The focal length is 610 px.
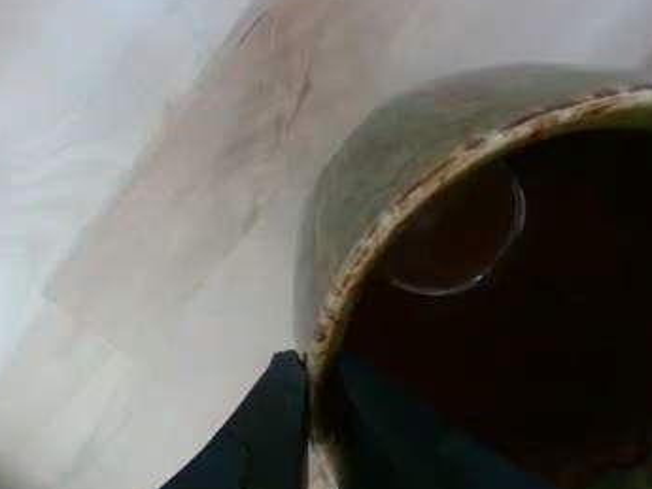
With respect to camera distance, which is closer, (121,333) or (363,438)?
(363,438)

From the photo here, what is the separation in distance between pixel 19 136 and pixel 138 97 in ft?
0.133

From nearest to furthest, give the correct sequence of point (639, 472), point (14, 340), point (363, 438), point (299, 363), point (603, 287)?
point (363, 438)
point (299, 363)
point (639, 472)
point (603, 287)
point (14, 340)

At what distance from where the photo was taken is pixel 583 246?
17.2 centimetres

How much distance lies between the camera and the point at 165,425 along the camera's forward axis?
9.18 inches

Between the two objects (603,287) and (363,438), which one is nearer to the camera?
(363,438)

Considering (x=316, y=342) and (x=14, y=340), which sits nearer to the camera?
(x=316, y=342)

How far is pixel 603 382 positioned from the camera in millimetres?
150

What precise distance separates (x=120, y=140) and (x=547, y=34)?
0.457 feet

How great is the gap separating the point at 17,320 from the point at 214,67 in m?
0.114

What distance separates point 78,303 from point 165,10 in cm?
10.5

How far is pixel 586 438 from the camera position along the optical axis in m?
0.142

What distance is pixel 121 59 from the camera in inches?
7.37

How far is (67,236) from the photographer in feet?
0.670

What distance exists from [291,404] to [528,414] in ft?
0.294

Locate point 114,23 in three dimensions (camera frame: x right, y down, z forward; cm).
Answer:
(-6.4, -6.7, 18.2)

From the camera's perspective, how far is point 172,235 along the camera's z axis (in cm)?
21.2

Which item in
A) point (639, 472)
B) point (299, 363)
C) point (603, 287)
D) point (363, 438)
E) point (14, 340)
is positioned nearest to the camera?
point (363, 438)

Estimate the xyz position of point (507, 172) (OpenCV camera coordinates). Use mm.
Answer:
(53, -21, 190)

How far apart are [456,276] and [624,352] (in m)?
0.055

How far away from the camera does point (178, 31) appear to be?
0.190 meters

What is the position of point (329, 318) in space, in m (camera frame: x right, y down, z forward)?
(0.000, 0.011, 0.091)

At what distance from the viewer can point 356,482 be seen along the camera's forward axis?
0.264 ft
